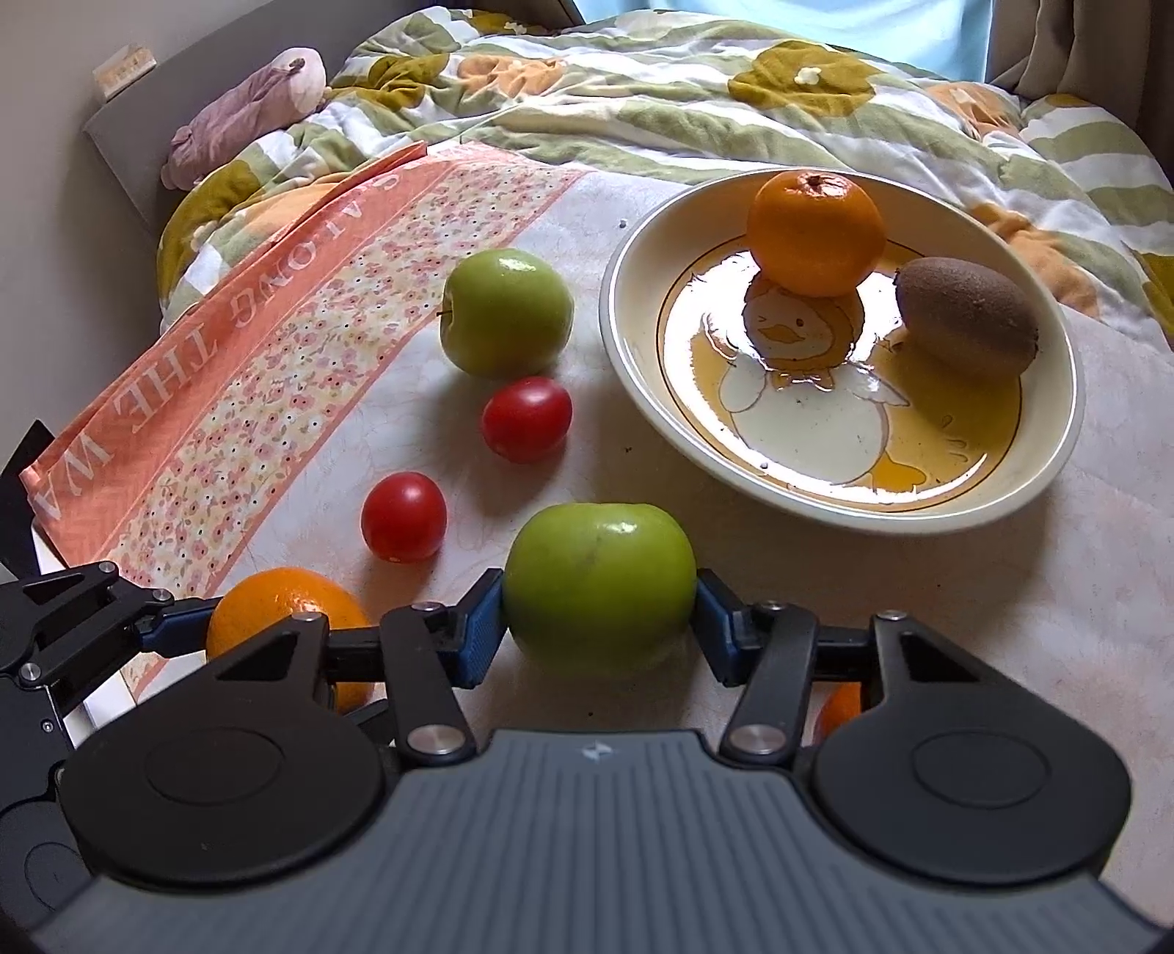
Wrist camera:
Input: Cutting a strip off one side of this photo to lose the green apple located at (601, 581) but keep the kiwi, which side should I cut, right or left?
Output: left
Input: Which would a vertical shutter slit moving right-to-left across the frame expose first, the green apple or the kiwi?
Output: the kiwi
Input: Which side of the frame should the arm head for if it wants to avoid the cloth located at (234, 455): left or right?
Output: right
